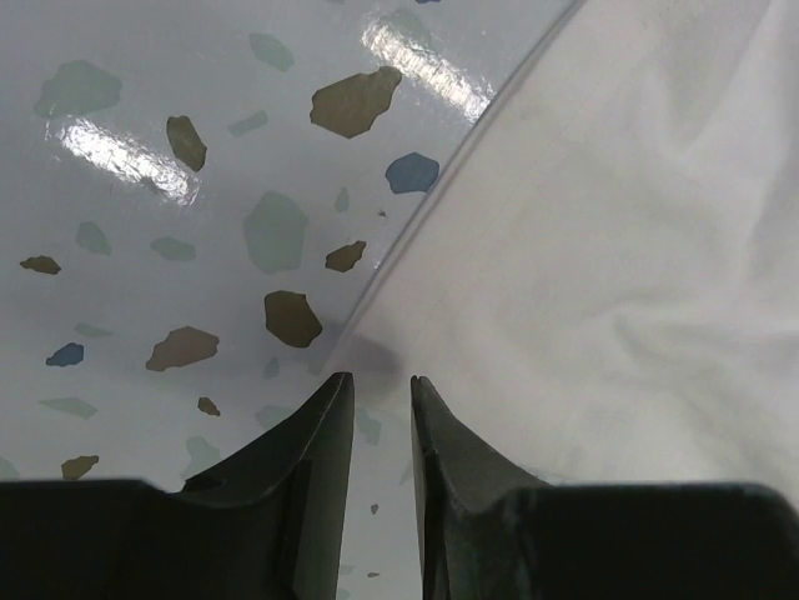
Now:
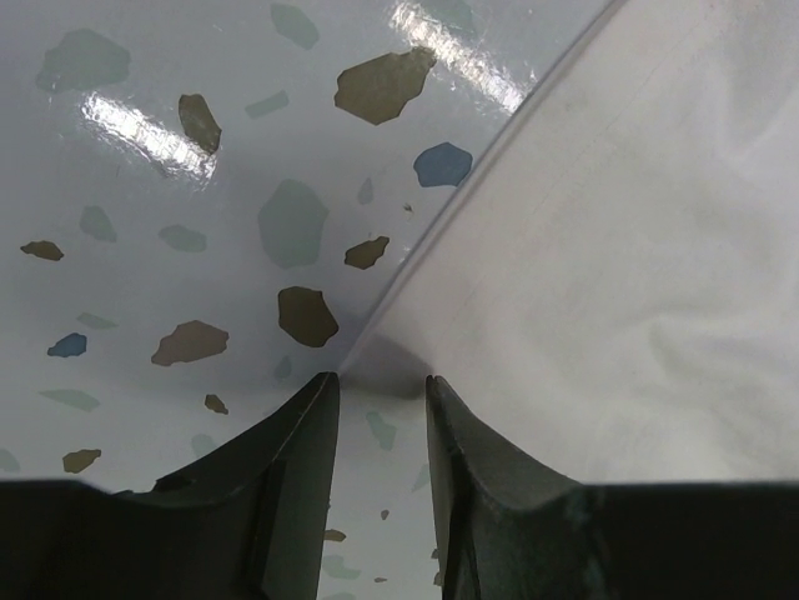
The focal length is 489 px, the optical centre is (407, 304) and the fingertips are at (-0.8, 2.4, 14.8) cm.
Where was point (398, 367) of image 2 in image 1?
[379, 364]
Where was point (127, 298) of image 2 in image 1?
[122, 307]
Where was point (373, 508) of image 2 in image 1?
[364, 502]
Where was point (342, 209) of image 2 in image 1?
[321, 217]
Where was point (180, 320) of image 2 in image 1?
[172, 327]
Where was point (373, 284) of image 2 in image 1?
[353, 286]
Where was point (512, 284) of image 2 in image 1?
[482, 281]
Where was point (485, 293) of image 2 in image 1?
[457, 290]
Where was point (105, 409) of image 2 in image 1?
[102, 415]
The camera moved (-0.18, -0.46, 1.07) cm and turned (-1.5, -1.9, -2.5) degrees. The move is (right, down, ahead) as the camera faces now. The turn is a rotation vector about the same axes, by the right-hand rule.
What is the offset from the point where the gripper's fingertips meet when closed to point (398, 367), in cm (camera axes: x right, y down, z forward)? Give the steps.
Same point in image 1: (379, 364)
Lens distortion: small
Without the rotation = (379, 364) rotated by (1.5, 1.9, 2.5) degrees = (393, 350)
Parallax in y = 350 - 367 = -17 px
Pixels from centre = 350 - 304 = 46 px
Depth = (focal length * move down - pixels from centre * move ahead) / parallax = (489 * (-0.46) - 46 * 1.07) / (-17) = (-224.94 - 49.22) / (-17) = -274.16 / (-17) = 16.1 cm
Right of the camera = (x - centre x) * depth / focal length = (398 - 407) * 16.1 / 489 = -0.3 cm
Down from the camera = (y - centre y) * depth / focal length = (367 - 304) * 16.1 / 489 = 2.1 cm
From the fingertips = (right, down, depth) - fingertips = (-0.3, 2.1, 16.1) - (-0.8, 2.4, 14.8) = (0.5, -0.3, 1.3) cm
Is that point where the fingertips would close? maybe
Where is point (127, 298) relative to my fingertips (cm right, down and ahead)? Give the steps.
Same point in image 1: (122, 307)
Lens distortion: small, but the point shifts too little to triangulate reliably
Depth by eye: about 13.0 cm
Right of the camera = (x - centre x) * depth / focal length = (127 - 407) * 13.0 / 489 = -7.4 cm
Down from the camera = (y - centre y) * depth / focal length = (298 - 304) * 13.0 / 489 = -0.2 cm
From the fingertips = (right, down, depth) - fingertips = (-7.4, -0.2, 13.0) - (-0.8, 2.4, 14.8) = (-6.6, -2.6, -1.8) cm
Is that point where the fingertips would close? no
